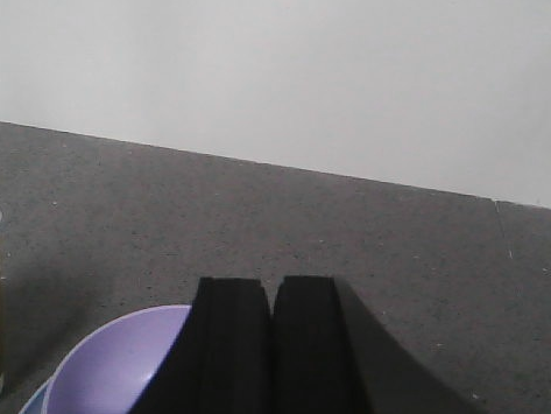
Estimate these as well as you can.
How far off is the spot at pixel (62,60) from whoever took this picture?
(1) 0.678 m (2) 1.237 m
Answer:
(1) 0.678 m
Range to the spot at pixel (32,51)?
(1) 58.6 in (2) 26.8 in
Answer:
(2) 26.8 in
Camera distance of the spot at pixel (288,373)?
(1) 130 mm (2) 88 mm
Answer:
(2) 88 mm
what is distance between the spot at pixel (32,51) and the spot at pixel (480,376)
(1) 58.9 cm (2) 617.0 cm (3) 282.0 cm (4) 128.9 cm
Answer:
(1) 58.9 cm
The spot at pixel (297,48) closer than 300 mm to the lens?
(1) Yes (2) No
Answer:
(2) No
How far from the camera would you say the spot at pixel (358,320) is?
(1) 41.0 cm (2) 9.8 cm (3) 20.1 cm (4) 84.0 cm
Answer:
(2) 9.8 cm
